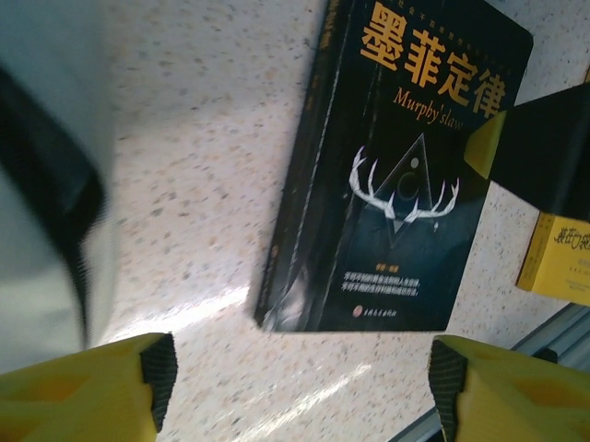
Where along the depth axis is the surface at (344, 25), counting from the camera? [mm] Roughly is fine. Use a full sentence.
Answer:
Seen from the camera, the surface at (344, 25) lies at a depth of 172mm.
Quick check: how far is the surface at (344, 25) from the surface at (559, 228)? [mm] Roughly is fine. Tell me briefly.
Answer:
Straight-line distance, the surface at (344, 25) to the surface at (559, 228): 271mm.
Could you work out the distance between the surface at (349, 224) and the surface at (278, 248)? [mm] Roughly is fine. Use a full sentence.
Answer:
Taking depth into account, the surface at (349, 224) and the surface at (278, 248) are 41mm apart.
Can you measure the surface at (410, 390) to the surface at (497, 51)? [mm] Roughly is fine. Use a full sentence.
Answer:
The vector from the surface at (410, 390) to the surface at (497, 51) has a length of 248mm.
Need the farther of the surface at (543, 420) and the surface at (349, 224) from the camera. Use a full sentence.
Answer:
Between the surface at (543, 420) and the surface at (349, 224), the one lying at greater depth is the surface at (349, 224).
Note to self: check how much farther the surface at (497, 51) is from the camera than the surface at (278, 248). [mm] Roughly is fine. Use a full sentence.
Answer:
The depth gap between the surface at (278, 248) and the farther surface at (497, 51) is 33mm.
Can you tell how far the surface at (410, 390) is from the camera? [mm] Roughly is fine. Use a full sentence.
Answer:
From the viewpoint of this photo, the surface at (410, 390) is 279mm away.
How far does the camera sit from the surface at (559, 228)? [mm] Roughly is fine. Use a full sentence.
Answer:
The camera is separated from the surface at (559, 228) by 312mm.
